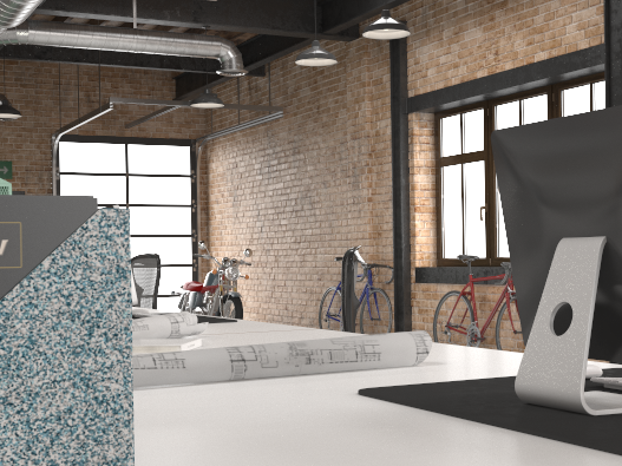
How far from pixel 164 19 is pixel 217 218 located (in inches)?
225

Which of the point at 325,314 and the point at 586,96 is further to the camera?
the point at 325,314

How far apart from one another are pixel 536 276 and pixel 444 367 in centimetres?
61

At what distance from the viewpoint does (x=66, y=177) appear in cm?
1596

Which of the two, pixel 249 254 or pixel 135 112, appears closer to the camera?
pixel 249 254

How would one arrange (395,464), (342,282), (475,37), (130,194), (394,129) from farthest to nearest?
(130,194)
(394,129)
(475,37)
(342,282)
(395,464)

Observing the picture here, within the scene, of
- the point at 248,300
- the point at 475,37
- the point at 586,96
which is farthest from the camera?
the point at 248,300

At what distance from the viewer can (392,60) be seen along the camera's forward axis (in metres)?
11.4

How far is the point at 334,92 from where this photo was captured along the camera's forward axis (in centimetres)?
1279

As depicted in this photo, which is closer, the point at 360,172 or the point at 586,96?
the point at 586,96

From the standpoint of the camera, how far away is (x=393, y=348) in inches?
94.6

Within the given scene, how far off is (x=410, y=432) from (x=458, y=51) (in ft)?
30.1

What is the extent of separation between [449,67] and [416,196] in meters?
1.43

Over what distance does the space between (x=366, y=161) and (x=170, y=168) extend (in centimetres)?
553

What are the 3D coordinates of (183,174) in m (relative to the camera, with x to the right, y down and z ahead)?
(-2.03, -0.94, 16.77)

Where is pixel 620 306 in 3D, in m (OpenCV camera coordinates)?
(0.50, 0.12, 1.66)

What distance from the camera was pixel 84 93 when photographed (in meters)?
16.1

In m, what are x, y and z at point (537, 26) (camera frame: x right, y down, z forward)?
(2.00, -1.82, 9.22)

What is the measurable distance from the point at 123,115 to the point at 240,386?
14.7m

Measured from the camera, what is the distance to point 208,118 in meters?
16.8

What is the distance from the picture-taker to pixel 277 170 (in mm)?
14327

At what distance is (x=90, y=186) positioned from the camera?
52.9 feet

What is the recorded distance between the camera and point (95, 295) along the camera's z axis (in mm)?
839
